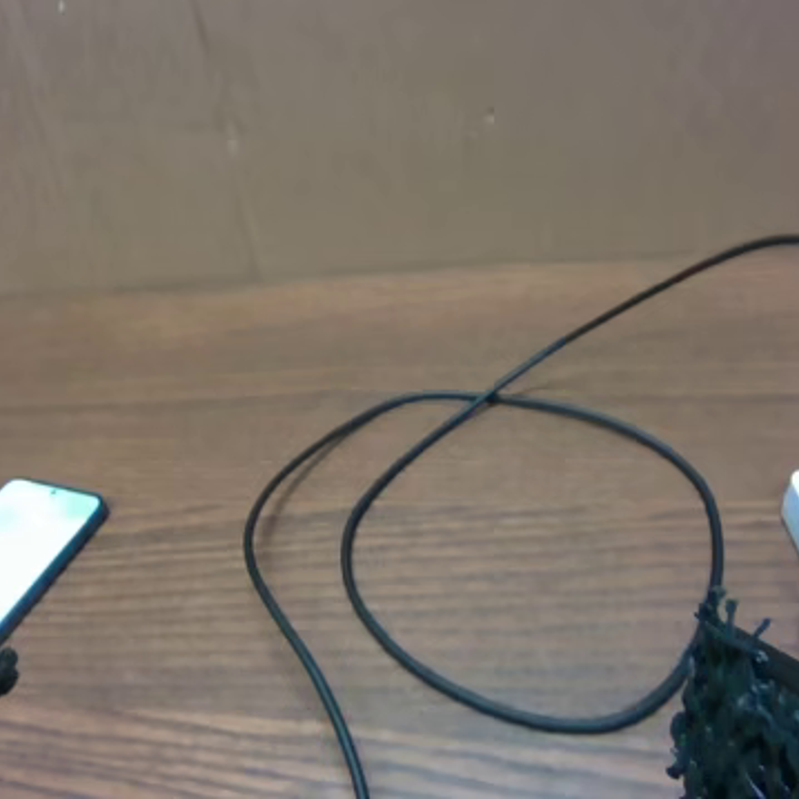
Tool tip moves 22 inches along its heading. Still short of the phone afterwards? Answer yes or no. no
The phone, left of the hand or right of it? left
